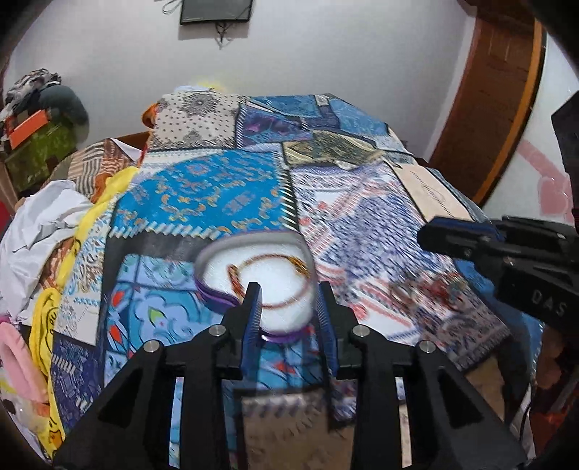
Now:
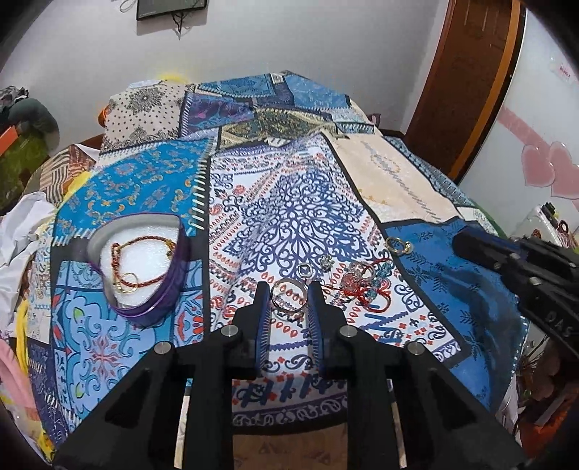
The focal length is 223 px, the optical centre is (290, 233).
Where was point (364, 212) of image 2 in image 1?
hidden
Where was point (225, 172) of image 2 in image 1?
[307, 188]
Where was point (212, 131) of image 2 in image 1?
[274, 145]
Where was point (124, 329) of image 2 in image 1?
hidden
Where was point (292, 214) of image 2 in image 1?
[387, 231]
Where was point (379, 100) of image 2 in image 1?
[405, 127]
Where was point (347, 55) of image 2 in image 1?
[379, 81]
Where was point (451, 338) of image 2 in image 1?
[503, 326]
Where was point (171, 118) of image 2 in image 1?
[226, 127]
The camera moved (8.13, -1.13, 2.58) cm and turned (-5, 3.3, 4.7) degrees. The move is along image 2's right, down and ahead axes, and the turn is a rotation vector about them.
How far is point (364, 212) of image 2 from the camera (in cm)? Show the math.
In image 1: hidden, so can't triangulate
Depth by eye ~ 20.3 cm
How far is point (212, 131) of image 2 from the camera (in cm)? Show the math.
In image 1: (274, 145)
Lens distortion: too large to triangulate
Depth by eye ~ 39.4 cm
